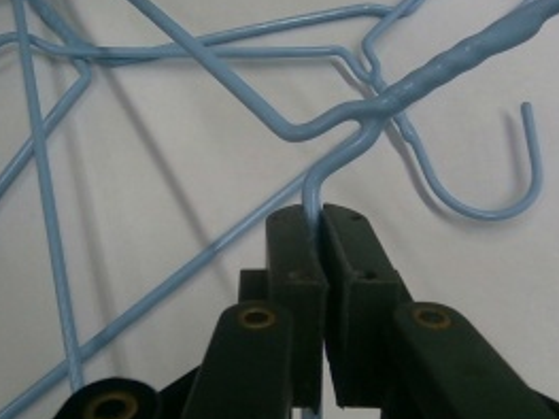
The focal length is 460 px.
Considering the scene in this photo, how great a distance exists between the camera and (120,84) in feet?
0.674

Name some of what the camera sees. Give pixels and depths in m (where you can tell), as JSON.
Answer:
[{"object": "open hook", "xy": [496, 213], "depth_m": 0.190}, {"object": "blue wire", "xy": [309, 198]}]

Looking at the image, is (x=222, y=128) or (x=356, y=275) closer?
(x=356, y=275)

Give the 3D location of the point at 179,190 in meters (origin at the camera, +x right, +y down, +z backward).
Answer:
(-0.041, -0.008, -0.188)

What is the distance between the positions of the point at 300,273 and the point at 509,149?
16.5 centimetres

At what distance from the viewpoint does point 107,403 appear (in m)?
0.057

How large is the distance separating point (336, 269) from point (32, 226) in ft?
0.476

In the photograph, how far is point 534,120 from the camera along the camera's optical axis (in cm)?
21.2

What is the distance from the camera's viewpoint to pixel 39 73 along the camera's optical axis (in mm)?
205

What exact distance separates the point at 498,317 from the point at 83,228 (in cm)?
16.4

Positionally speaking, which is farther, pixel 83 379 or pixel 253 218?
pixel 253 218

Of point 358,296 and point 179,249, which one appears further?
point 179,249

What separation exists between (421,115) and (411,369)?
166 millimetres

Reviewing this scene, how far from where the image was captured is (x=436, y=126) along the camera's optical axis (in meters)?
0.207

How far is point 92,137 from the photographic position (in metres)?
0.195

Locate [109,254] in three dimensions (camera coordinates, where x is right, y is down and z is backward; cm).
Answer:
(-6.6, 1.7, -17.6)

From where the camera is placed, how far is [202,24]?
22.1cm

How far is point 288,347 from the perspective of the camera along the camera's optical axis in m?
0.063
